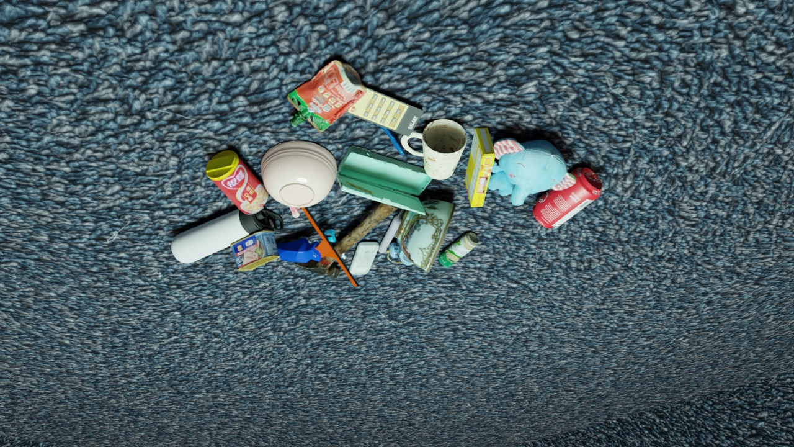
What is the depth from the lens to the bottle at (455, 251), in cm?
136.2
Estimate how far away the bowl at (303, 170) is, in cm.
110.2
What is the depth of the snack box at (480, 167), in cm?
111.0
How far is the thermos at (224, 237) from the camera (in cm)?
123.5
